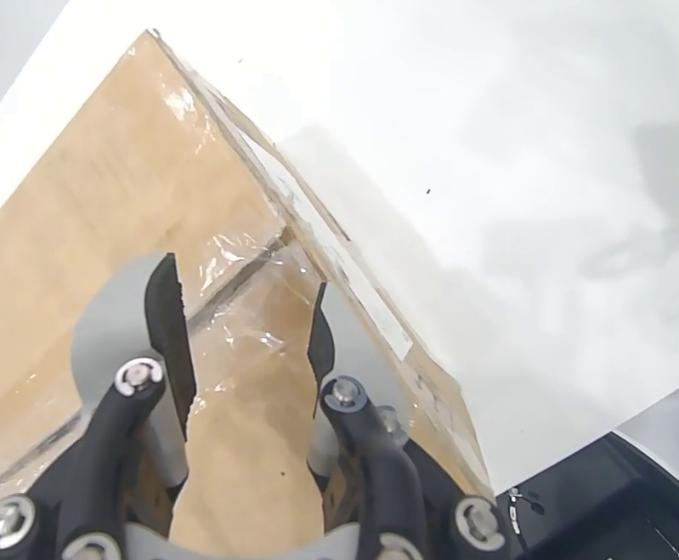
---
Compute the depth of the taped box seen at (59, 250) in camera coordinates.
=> From the lens, the taped box seen at (59, 250) is about 17.9 centimetres away.
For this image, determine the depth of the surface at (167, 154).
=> The distance from the camera to the surface at (167, 154) comes out to 15.7 centimetres.
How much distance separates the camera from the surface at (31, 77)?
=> The depth of the surface at (31, 77) is 38.3 centimetres.
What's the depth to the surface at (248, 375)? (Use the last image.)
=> The depth of the surface at (248, 375) is 14.9 centimetres.
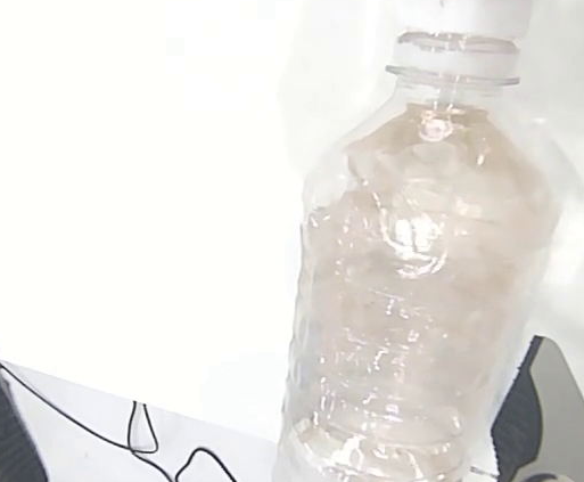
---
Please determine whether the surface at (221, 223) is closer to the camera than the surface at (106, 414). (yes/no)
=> yes
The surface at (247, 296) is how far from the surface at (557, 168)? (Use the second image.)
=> Between the surface at (557, 168) and the surface at (247, 296), the distance is 12.1 centimetres.
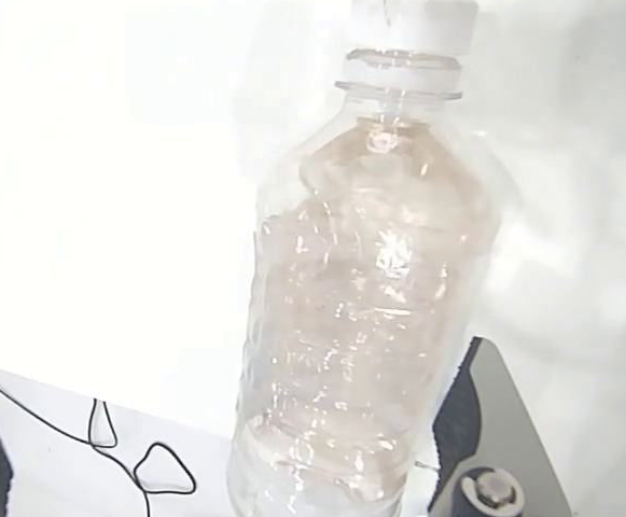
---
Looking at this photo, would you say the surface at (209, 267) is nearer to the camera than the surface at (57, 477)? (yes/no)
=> yes
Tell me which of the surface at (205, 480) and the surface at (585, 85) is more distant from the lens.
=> Of the two, the surface at (205, 480) and the surface at (585, 85), the farther is the surface at (205, 480).
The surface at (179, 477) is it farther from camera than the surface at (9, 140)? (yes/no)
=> yes
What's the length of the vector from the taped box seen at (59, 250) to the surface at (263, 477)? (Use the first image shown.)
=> In the real scene, the taped box seen at (59, 250) and the surface at (263, 477) are separated by 14.5 centimetres, point to point.
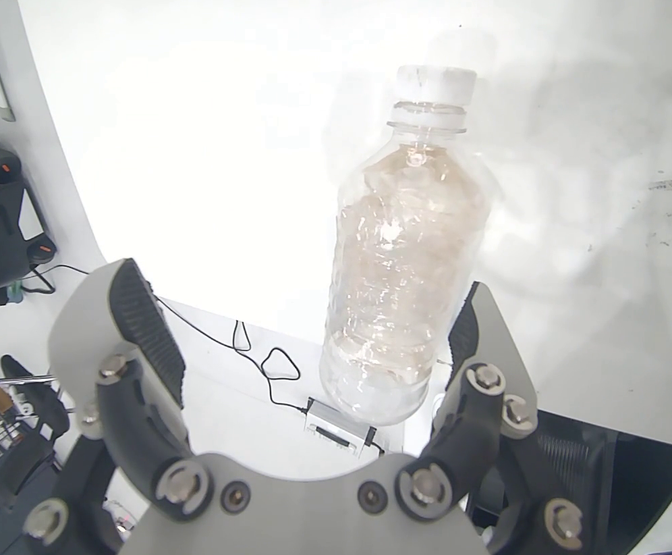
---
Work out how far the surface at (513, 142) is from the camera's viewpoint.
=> The distance from the camera to the surface at (513, 142) is 15.3 centimetres.
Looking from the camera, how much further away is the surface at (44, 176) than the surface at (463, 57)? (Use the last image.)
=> From the viewpoint, the surface at (44, 176) is farther than the surface at (463, 57) by approximately 115.0 centimetres.
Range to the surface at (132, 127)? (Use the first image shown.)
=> The distance between the lens and the surface at (132, 127) is 16.1 centimetres.
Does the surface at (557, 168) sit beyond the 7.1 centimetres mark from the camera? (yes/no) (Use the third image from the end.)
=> yes
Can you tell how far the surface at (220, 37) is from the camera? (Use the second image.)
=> Along the camera's viewing axis, the surface at (220, 37) is 19.2 centimetres out.
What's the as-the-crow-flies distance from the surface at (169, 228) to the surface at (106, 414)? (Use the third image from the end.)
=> The surface at (169, 228) and the surface at (106, 414) are 119.7 centimetres apart.
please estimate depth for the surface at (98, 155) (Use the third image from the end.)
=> The camera depth at the surface at (98, 155) is 23.0 centimetres.
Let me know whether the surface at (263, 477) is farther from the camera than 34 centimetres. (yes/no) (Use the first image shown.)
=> no
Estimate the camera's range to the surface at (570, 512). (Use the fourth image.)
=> The range from the camera to the surface at (570, 512) is 6.8 centimetres.
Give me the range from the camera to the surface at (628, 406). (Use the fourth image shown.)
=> In camera coordinates, the surface at (628, 406) has a depth of 19.4 centimetres.
